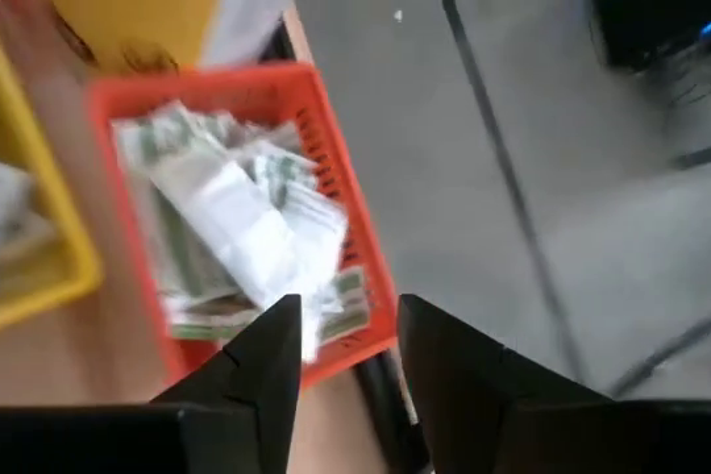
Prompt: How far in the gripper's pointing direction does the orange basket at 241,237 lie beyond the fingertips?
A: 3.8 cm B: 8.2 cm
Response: B: 8.2 cm

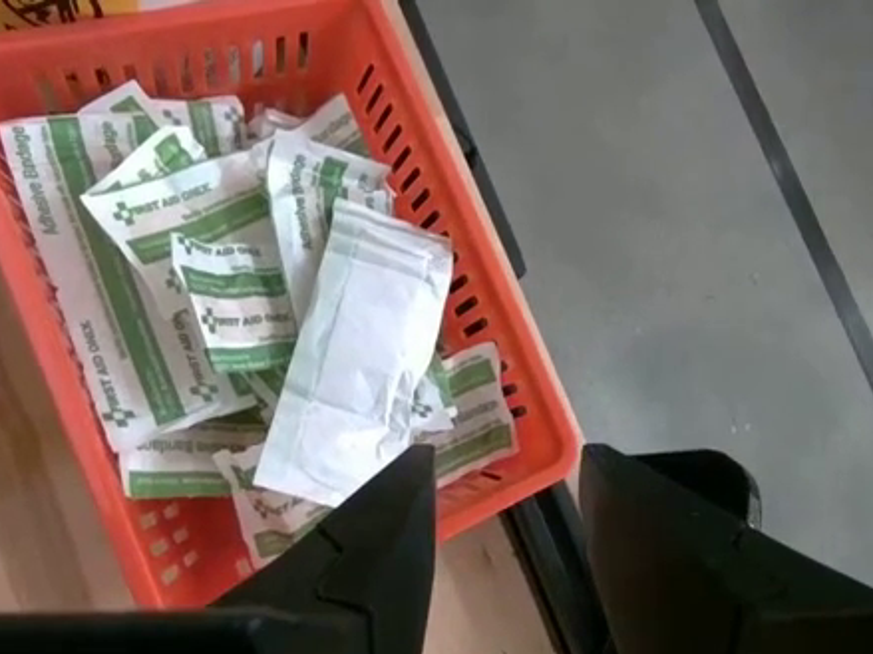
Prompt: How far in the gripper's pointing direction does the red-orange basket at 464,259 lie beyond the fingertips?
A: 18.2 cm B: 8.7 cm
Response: B: 8.7 cm

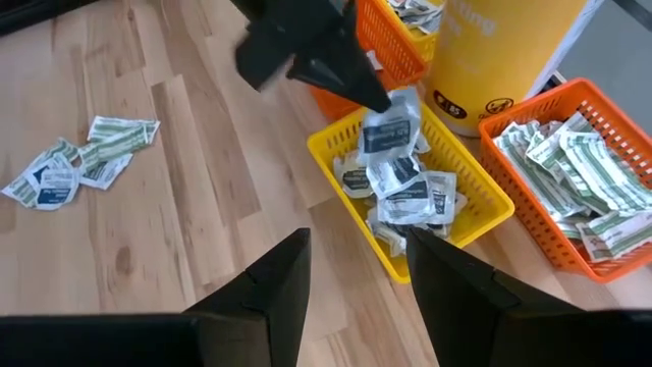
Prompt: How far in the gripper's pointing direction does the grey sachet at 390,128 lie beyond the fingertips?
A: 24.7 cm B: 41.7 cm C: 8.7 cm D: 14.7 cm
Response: D: 14.7 cm

